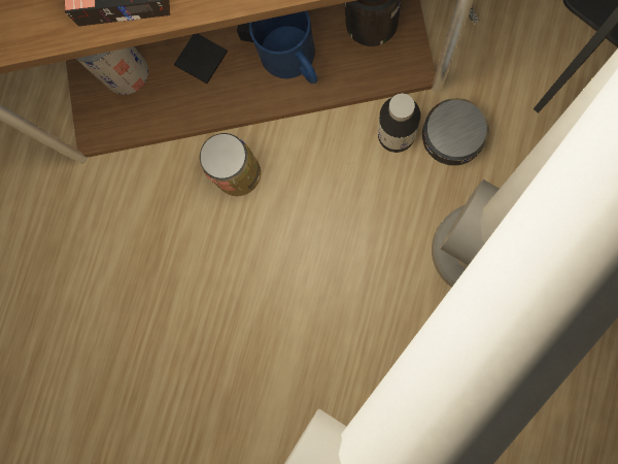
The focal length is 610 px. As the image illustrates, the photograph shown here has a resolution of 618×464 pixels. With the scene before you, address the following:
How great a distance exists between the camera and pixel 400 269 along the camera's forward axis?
0.820m

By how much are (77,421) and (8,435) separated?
0.320 ft

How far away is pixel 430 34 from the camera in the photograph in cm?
86.1

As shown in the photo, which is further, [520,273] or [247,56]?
[247,56]

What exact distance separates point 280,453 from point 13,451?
363 millimetres

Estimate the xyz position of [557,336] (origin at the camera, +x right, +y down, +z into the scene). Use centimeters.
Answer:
(11.1, 4.7, 27.3)

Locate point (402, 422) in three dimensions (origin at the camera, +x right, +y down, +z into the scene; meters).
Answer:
(0.045, 0.092, 0.298)

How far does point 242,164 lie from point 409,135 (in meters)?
0.212

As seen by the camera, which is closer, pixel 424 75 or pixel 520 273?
pixel 520 273

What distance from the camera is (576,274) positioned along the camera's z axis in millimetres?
266

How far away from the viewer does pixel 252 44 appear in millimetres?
867

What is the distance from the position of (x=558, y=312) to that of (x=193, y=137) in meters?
0.681

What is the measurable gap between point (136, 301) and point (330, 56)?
432 millimetres

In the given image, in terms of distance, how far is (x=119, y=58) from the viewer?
2.565 feet

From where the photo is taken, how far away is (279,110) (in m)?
0.851

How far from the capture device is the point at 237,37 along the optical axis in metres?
0.870

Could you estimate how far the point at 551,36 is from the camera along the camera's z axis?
84.6 cm

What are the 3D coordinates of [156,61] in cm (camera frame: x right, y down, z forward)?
(-21.7, -24.2, 87.6)

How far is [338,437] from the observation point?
330 millimetres

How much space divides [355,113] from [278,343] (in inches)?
13.10
